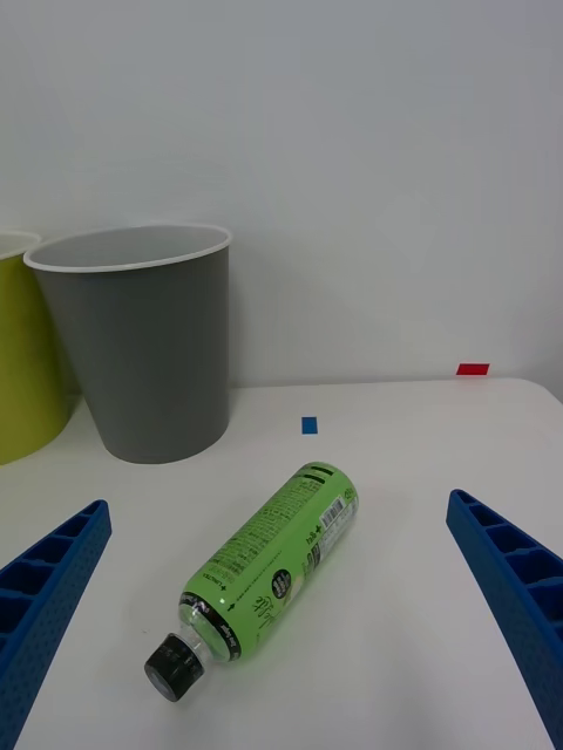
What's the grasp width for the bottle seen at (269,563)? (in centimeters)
From the image, the width of the bottle seen at (269,563) is estimated at 6cm.
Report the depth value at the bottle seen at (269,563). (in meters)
Looking through the camera, the bottle seen at (269,563) is about 0.32m away.
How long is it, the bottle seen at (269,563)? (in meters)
Tip to tip, the bottle seen at (269,563) measures about 0.21m.
